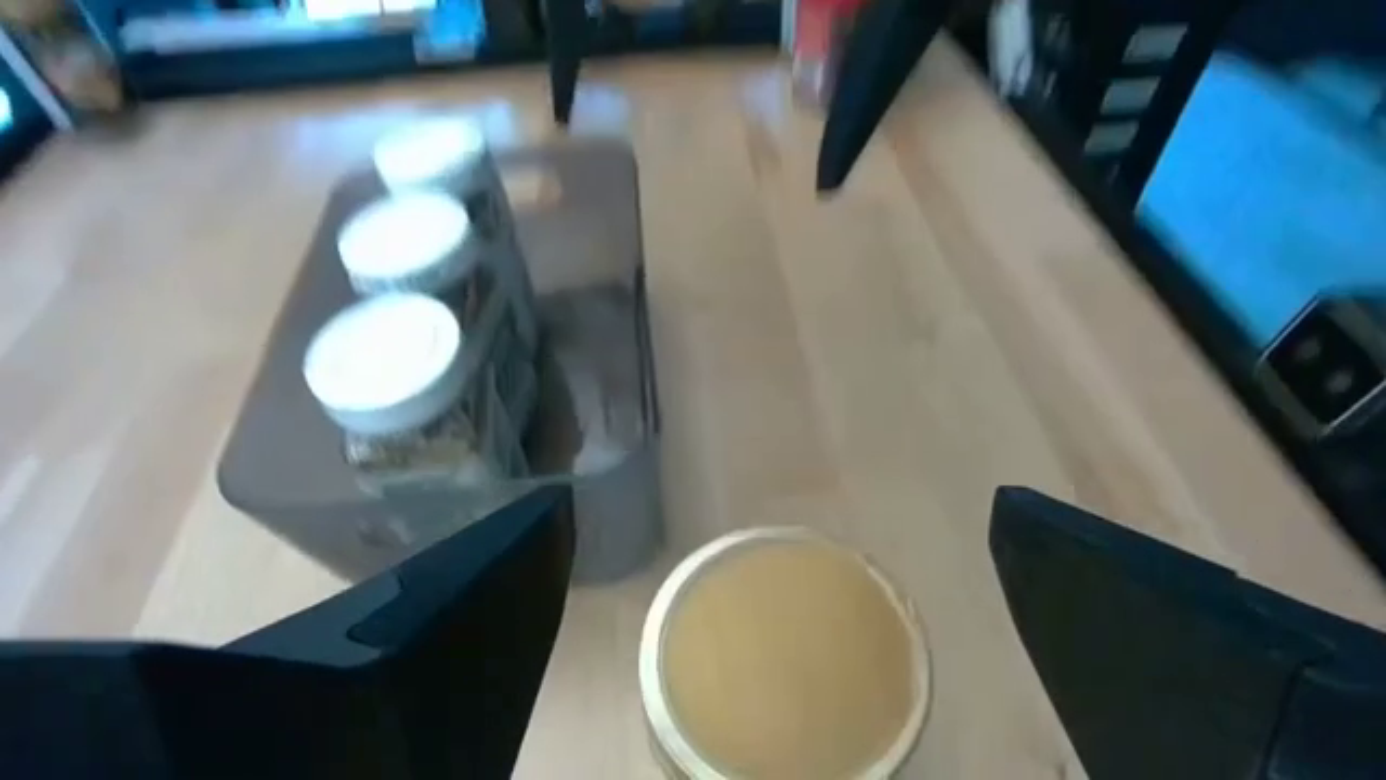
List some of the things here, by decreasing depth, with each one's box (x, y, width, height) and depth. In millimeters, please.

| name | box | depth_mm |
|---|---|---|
| gray plastic bin | [219, 141, 444, 442] | 321 |
| black electronic device | [1254, 288, 132, 163] | 278 |
| glass jar with white lid | [303, 292, 225, 195] | 192 |
| round wooden lid jar | [639, 529, 290, 251] | 138 |

